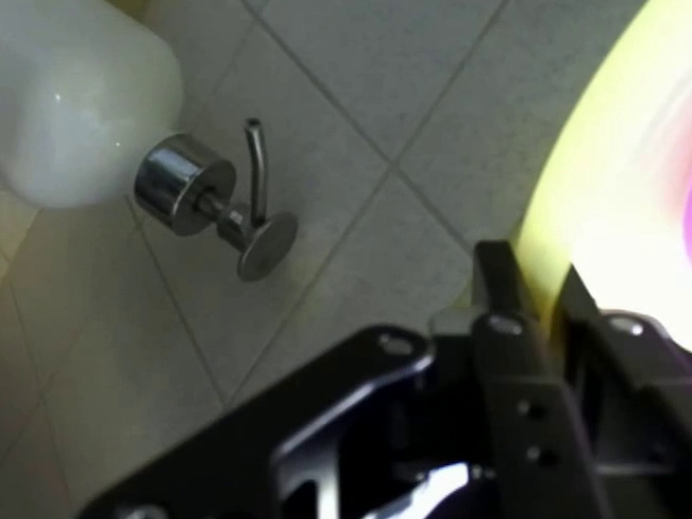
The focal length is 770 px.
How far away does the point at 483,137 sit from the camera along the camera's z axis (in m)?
0.22

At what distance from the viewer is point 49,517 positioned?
36.3cm

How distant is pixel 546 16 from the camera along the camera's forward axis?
0.21m

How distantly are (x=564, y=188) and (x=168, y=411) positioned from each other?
0.21m

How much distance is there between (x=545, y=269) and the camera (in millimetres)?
150

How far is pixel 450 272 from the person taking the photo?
219mm

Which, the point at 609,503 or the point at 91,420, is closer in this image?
the point at 609,503

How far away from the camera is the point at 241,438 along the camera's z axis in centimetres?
10.0

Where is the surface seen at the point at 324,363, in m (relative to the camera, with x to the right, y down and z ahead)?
(-0.003, 0.015, 0.117)

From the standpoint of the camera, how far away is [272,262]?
10.46 inches

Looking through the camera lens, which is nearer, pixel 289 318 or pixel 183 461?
pixel 183 461

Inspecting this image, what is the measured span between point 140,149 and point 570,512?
218mm

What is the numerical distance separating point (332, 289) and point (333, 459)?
0.484ft

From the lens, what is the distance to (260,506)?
0.297ft

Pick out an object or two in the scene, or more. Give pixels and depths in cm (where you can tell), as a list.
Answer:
- white soap dispenser (14, 66): 25.0 cm
- round yellow plate (625, 180)

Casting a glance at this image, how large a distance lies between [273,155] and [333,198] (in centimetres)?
3.9

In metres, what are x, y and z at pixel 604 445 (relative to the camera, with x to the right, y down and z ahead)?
(0.040, 0.029, 0.120)

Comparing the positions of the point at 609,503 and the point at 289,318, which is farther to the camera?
the point at 289,318
